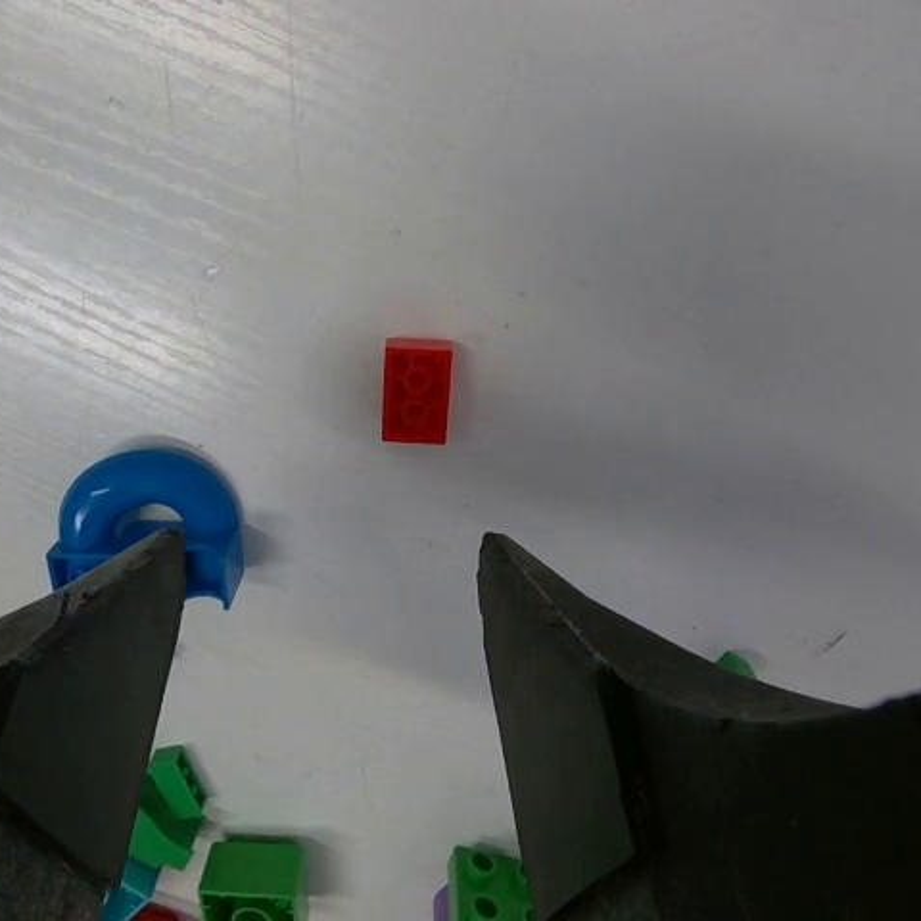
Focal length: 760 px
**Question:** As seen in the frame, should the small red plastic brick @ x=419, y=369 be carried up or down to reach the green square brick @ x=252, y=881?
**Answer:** down

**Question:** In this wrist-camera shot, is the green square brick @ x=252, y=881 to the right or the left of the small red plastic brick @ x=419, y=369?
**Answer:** left

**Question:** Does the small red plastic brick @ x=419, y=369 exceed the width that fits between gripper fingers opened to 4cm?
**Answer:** no

